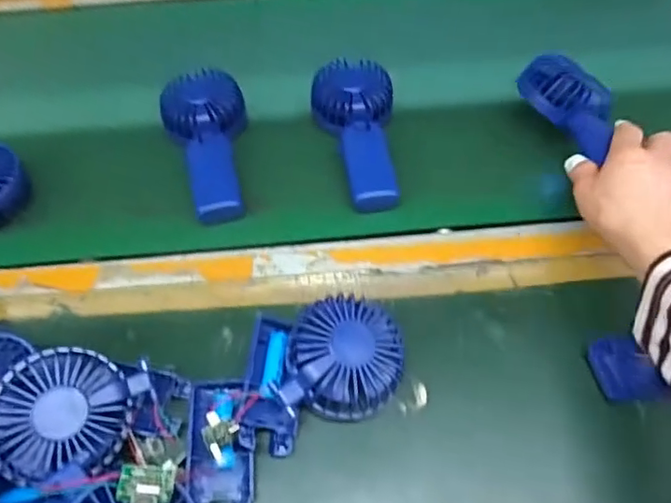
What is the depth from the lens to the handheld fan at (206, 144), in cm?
52.0
